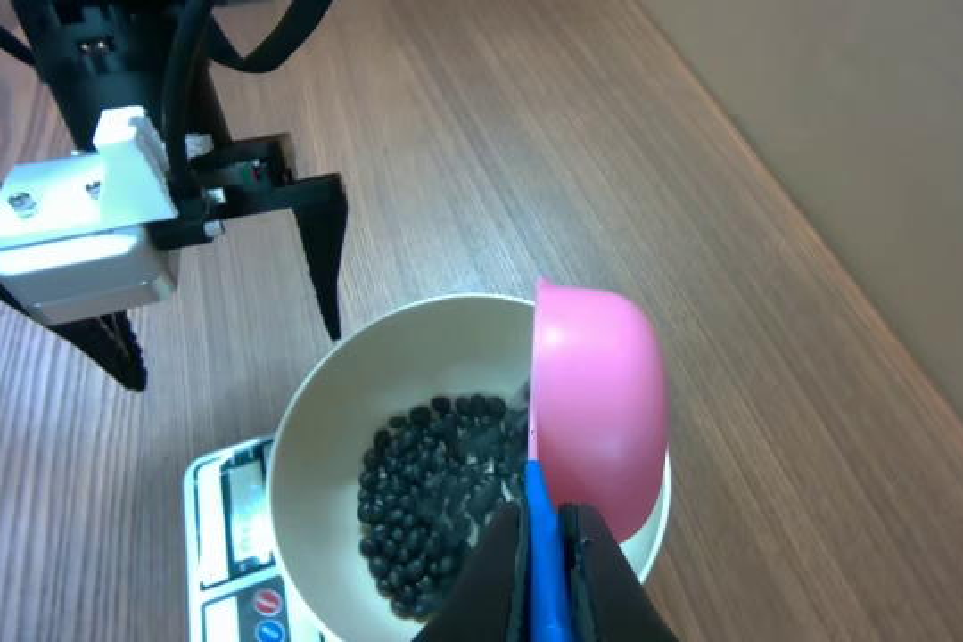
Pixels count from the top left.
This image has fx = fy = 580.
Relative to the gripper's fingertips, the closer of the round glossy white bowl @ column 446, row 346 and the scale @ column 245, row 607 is the round glossy white bowl.
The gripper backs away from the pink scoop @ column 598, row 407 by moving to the left.
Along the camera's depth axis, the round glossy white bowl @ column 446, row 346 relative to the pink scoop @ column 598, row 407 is farther.
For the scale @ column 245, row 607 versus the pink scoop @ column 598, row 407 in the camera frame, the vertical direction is down.
